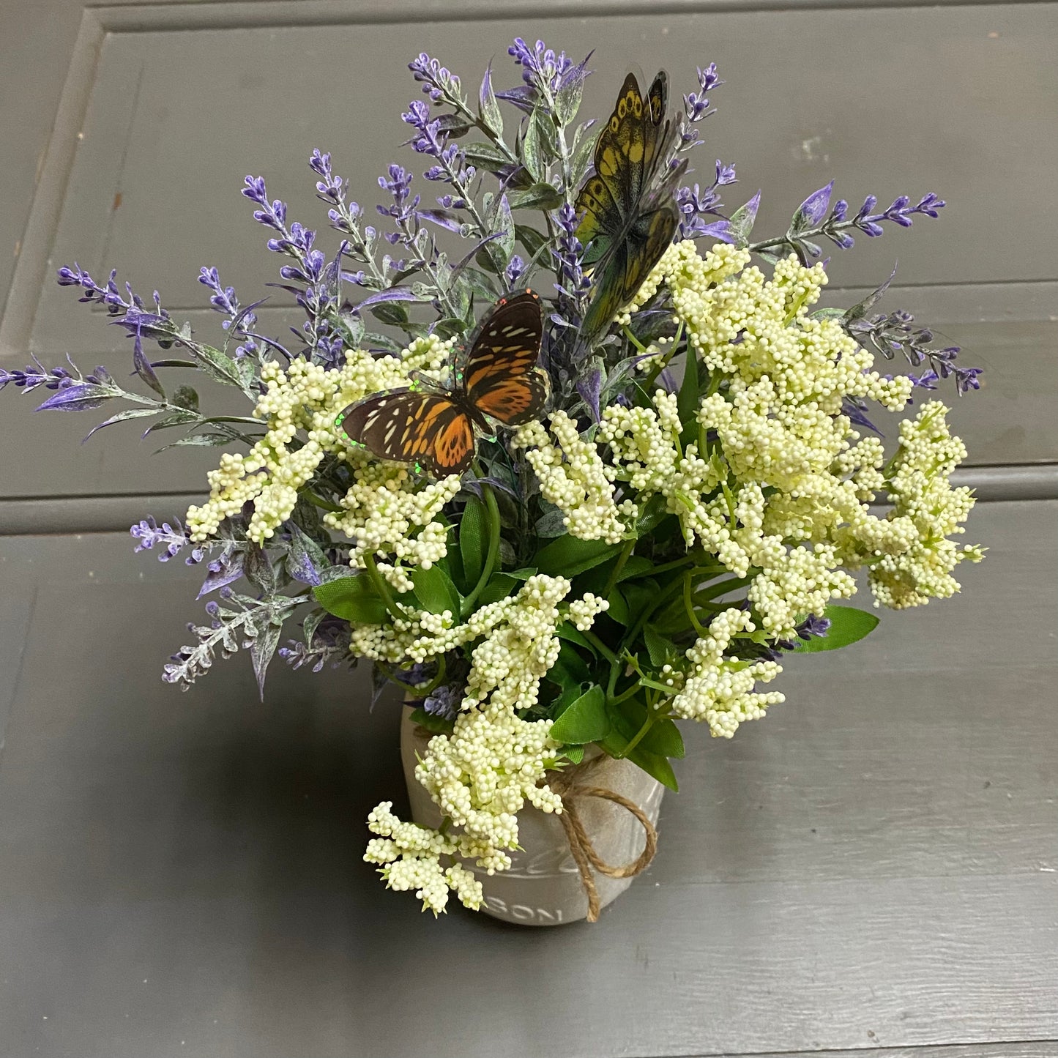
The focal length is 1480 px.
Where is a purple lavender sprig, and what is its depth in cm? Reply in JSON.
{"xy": [840, 222], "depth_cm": 50.2}
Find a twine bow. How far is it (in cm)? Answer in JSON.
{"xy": [582, 838], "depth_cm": 55.3}
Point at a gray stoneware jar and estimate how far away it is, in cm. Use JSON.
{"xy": [548, 843], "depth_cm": 56.6}
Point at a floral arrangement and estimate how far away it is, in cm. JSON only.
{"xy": [563, 461], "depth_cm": 46.8}
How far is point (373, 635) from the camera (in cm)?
48.9
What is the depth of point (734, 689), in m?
0.449
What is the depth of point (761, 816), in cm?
68.2
